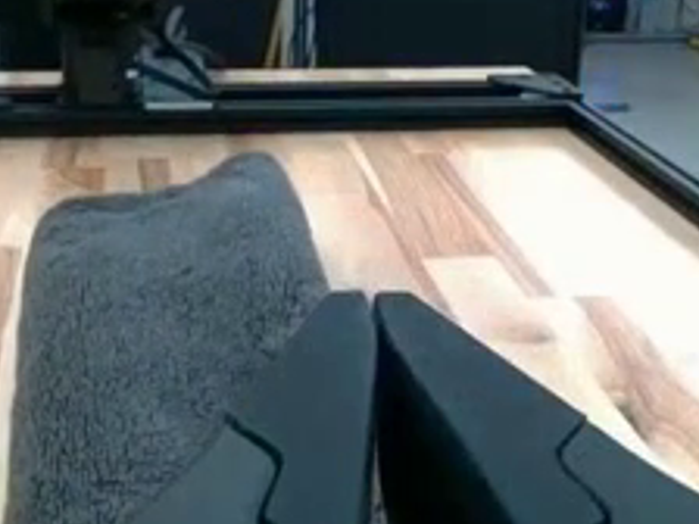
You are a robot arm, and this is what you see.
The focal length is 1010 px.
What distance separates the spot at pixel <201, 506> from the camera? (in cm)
about 6.3cm
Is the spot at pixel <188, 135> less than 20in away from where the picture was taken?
no
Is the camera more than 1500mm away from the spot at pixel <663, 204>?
no
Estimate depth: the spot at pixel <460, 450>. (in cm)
about 7.4cm
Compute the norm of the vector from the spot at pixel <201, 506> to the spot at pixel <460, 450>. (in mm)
about 20mm
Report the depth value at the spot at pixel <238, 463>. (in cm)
about 6.9cm
